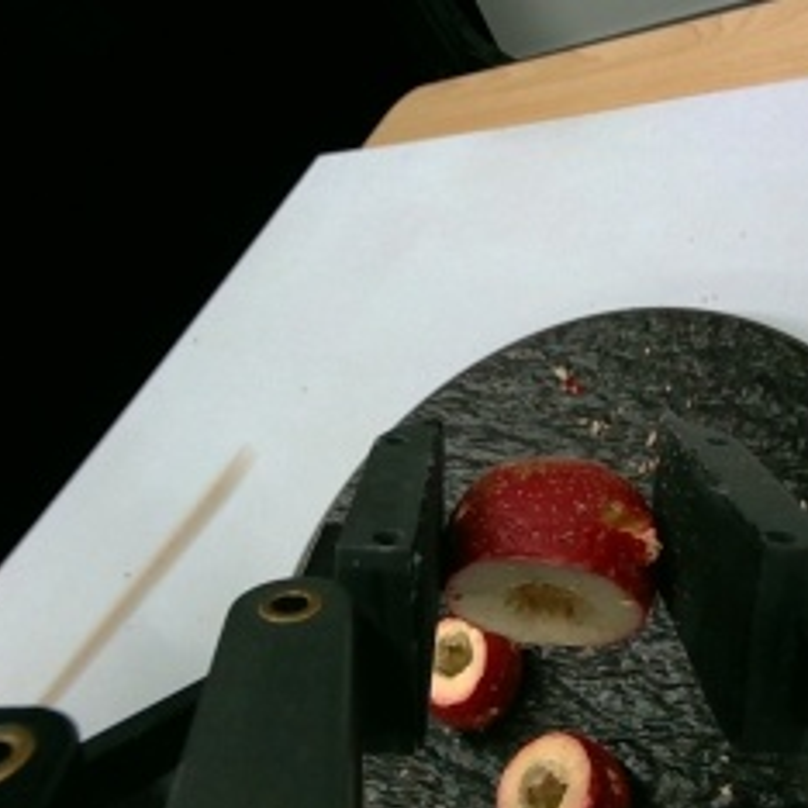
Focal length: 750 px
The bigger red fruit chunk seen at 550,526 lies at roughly 9 cm from the camera.
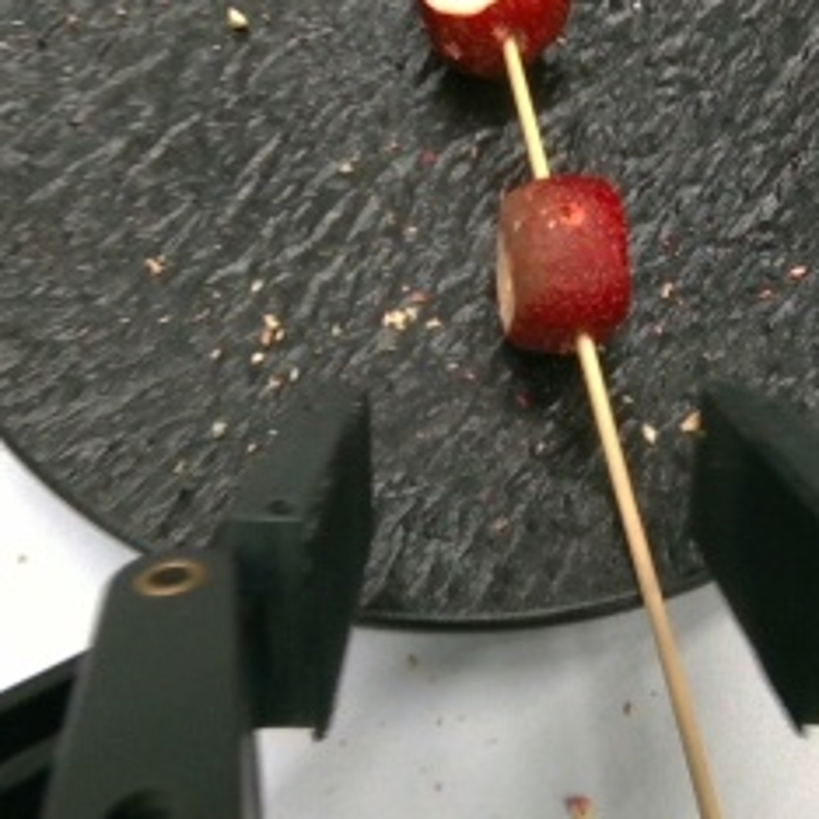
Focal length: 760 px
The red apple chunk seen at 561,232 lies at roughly 12 cm from the camera.
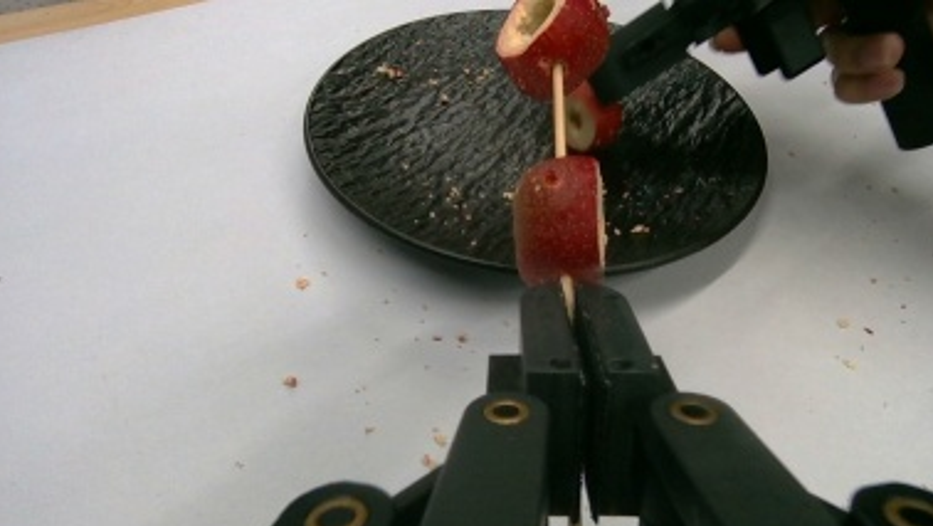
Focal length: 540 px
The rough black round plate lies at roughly 25 cm from the camera.
